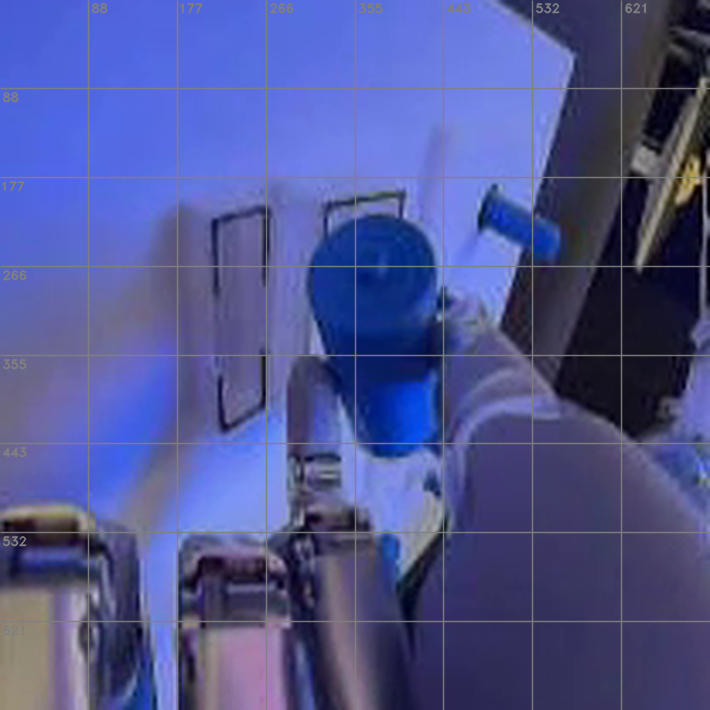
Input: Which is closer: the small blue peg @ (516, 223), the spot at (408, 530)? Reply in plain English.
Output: It's the small blue peg @ (516, 223).
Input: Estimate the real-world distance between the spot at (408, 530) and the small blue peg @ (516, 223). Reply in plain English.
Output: The distance is about 9.1 in.
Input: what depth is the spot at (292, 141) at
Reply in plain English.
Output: I'd say 5.5 in.
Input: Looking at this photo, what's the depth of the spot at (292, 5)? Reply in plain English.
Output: Depth: 4.7 in.
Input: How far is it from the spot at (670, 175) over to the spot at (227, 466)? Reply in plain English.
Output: roughly 67.0 in
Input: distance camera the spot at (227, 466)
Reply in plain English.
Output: About 6.6 in from the camera.
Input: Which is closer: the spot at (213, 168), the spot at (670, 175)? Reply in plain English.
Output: The spot at (213, 168), I think.
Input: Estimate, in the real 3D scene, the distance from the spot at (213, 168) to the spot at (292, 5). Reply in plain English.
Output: It comes to 1.7 in.
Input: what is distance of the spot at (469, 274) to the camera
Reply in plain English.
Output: I'd say 10.6 in.
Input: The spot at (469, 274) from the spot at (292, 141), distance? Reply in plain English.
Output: The distance is about 6.2 in.
